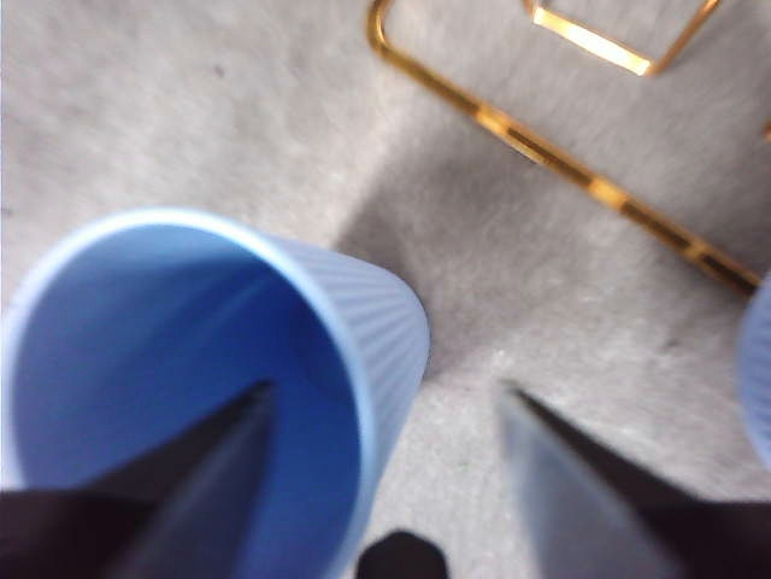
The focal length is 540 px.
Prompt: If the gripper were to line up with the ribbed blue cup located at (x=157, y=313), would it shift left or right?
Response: That's left.

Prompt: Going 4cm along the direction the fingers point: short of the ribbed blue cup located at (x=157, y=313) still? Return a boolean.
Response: false

